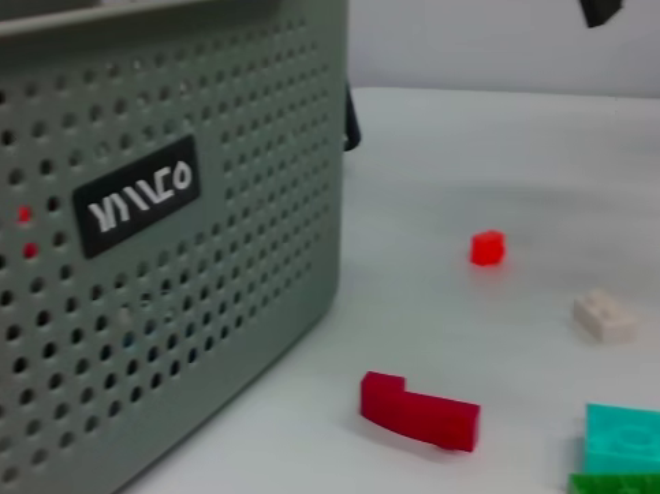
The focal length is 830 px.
The vertical direction in the picture that takes the white block @ (606, 314) to the teal square block @ (636, 441) is down.
to get centred horizontally in the frame, the white block @ (606, 314) needs to go left.
